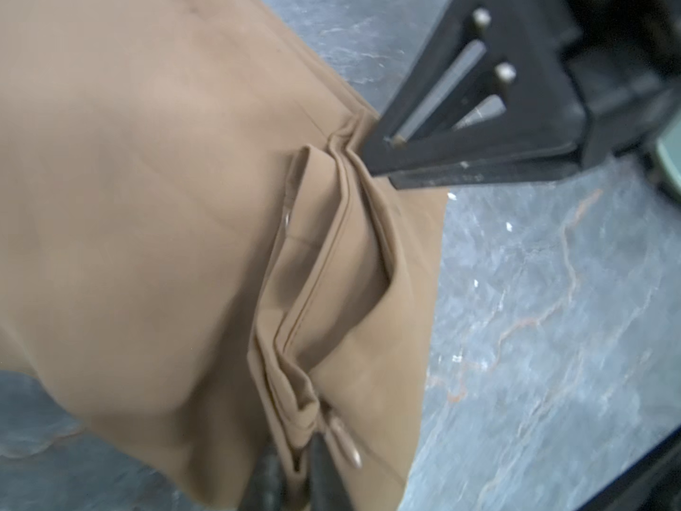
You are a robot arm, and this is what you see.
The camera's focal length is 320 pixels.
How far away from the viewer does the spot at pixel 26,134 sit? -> ~10.8 cm
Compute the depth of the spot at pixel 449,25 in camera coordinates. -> ~11.6 cm
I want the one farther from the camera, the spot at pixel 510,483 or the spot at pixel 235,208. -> The spot at pixel 510,483
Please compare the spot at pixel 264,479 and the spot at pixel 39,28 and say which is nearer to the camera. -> The spot at pixel 264,479
